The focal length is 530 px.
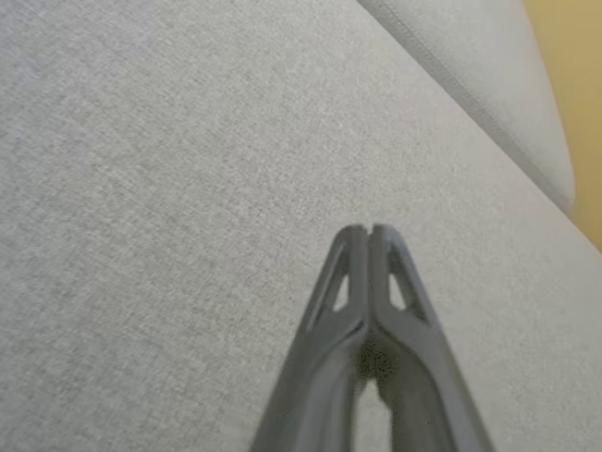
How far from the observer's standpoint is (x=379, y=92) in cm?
35.6

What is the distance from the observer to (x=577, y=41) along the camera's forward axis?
113.4 cm

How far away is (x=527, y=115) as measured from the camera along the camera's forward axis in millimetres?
738

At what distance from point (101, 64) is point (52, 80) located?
0.074 feet

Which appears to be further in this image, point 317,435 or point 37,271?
point 37,271

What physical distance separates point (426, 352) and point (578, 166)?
0.956 meters

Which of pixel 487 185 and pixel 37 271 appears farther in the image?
pixel 487 185

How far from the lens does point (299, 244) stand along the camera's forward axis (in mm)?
235

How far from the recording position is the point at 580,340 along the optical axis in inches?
14.69

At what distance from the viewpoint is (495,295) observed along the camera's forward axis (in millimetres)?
323

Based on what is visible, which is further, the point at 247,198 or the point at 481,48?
the point at 481,48

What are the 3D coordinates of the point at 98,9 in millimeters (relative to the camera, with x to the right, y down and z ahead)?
(-84, -90, 226)

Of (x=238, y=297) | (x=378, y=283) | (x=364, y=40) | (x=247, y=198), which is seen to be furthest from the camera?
(x=364, y=40)

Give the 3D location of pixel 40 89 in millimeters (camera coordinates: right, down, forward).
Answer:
(-89, -47, 192)

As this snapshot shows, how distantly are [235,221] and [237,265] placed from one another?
0.74 inches

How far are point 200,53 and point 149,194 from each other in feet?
0.283

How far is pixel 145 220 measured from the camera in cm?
19.5

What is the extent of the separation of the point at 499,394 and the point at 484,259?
0.090 meters

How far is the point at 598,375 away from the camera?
367 millimetres

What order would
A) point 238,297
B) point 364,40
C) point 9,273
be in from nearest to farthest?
1. point 9,273
2. point 238,297
3. point 364,40

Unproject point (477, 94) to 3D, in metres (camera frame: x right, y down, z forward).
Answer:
(0.231, -0.173, 0.672)

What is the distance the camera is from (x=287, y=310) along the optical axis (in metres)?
0.217

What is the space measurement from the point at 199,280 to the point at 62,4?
122 mm
